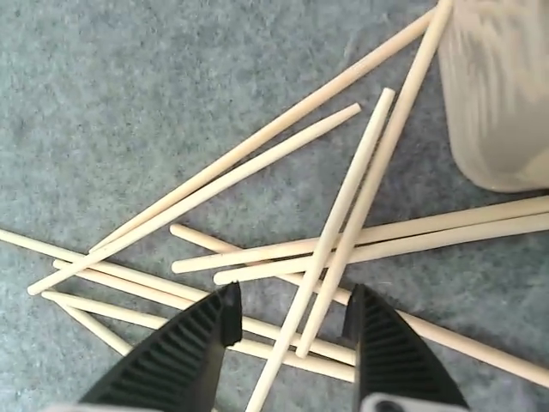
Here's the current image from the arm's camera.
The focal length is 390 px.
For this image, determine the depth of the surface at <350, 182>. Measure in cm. 14.3 centimeters
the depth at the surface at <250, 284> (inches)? 6.7 inches
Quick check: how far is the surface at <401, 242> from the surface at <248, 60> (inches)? 3.7 inches
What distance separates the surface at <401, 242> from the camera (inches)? 5.6 inches
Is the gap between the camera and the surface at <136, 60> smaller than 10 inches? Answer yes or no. yes
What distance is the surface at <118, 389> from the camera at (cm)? 7.9 centimeters
